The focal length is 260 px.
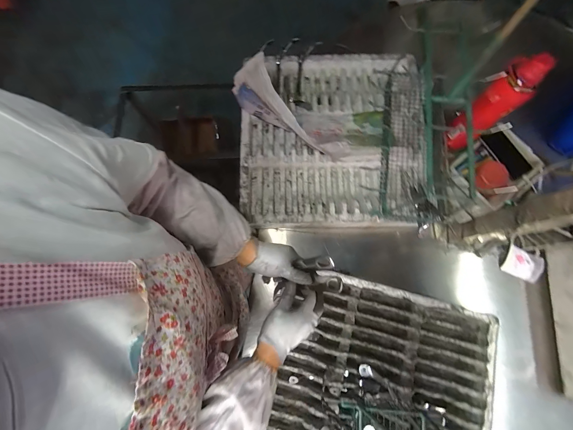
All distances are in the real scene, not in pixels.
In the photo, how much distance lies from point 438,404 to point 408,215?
18.01 inches

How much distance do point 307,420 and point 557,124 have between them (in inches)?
44.29

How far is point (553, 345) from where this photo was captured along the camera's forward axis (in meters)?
0.693

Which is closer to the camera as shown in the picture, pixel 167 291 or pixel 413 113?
pixel 167 291

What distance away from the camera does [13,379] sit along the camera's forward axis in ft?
0.481

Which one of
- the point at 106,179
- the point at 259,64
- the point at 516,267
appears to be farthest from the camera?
the point at 516,267

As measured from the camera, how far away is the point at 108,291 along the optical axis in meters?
0.191

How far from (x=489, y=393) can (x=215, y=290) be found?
0.670 metres

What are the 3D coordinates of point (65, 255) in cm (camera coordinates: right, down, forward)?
(-15.4, 2.8, 17.9)

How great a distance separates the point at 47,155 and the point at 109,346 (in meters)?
0.146

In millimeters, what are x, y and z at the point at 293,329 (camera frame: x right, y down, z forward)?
(11, 179, 402)

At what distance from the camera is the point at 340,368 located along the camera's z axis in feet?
2.001

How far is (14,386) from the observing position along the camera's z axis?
0.481 ft

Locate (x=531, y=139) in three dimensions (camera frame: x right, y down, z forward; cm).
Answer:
(81.2, -24.9, 84.9)

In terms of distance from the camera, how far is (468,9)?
960mm

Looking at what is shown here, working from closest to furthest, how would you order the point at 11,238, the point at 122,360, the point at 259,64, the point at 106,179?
1. the point at 11,238
2. the point at 122,360
3. the point at 106,179
4. the point at 259,64

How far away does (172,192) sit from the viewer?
388 mm

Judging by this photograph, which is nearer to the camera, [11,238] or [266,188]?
[11,238]

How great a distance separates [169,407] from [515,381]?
0.956 metres

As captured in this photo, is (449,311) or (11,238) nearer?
(11,238)

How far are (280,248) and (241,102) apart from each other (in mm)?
479

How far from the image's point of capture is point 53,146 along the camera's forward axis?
187 mm

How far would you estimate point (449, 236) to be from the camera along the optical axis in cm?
74.9
